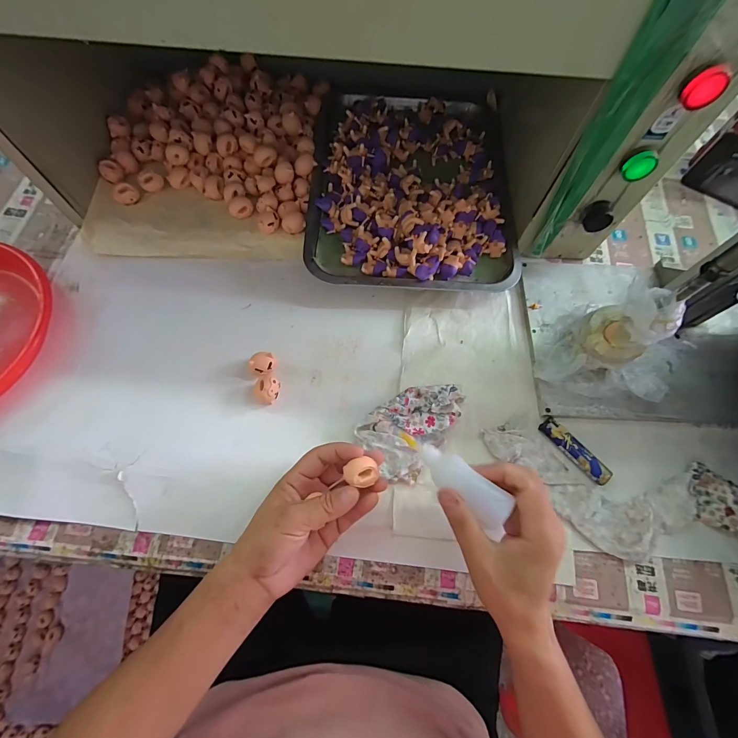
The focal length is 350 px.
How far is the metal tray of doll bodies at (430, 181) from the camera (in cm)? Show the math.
Endpoints: (304, 233), (516, 234)
True size ~ 28.6 cm
Size in the image = sqrt((516 - 304)**2 + (234 - 233)**2) = 212 px
Depth = focal length * true size / size in the image = 350 * 28.6 / 212 = 47.2 cm
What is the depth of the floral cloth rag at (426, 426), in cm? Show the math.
Endpoints: (454, 384), (386, 480)
True size ~ 12.4 cm
Size in the image = sqrt((454 - 386)**2 + (480 - 384)**2) = 118 px
Depth = focal length * true size / size in the image = 350 * 12.4 / 118 = 36.8 cm
